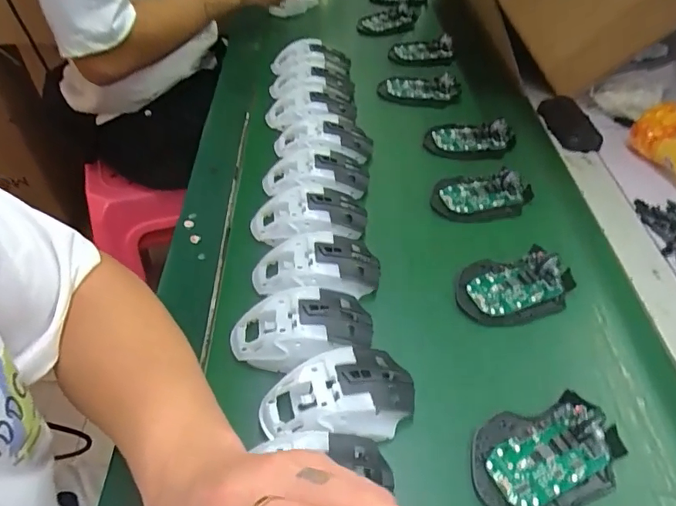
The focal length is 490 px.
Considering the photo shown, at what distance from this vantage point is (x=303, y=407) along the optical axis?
0.360m

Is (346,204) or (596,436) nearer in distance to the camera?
(596,436)

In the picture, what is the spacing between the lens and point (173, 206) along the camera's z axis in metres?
0.890

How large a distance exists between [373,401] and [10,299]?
24.4cm

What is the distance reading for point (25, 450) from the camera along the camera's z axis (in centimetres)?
29.3

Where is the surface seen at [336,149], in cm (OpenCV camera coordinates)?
(-0.2, -12.0, 56.7)

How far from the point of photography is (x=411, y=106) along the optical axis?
2.239 ft

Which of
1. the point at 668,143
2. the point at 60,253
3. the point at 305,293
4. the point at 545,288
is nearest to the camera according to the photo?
the point at 60,253

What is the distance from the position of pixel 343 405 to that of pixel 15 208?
256mm

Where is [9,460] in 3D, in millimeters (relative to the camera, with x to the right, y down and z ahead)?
(-189, 119, 283)

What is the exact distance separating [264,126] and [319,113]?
8.7cm

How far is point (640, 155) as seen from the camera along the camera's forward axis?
618mm

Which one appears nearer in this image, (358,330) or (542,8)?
(358,330)

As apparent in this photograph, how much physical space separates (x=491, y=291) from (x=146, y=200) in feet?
2.193

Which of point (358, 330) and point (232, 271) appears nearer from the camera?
point (358, 330)

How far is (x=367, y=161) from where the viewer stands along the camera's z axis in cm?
58.2

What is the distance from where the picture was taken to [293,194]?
1.645ft

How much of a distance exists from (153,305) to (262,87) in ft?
1.423

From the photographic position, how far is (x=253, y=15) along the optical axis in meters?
0.778

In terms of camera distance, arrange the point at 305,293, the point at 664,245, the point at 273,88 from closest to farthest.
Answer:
the point at 305,293, the point at 664,245, the point at 273,88

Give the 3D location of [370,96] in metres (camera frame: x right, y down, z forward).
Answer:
(0.047, -0.223, 0.702)

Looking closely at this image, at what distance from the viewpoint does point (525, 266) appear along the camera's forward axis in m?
0.478

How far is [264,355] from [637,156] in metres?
0.538
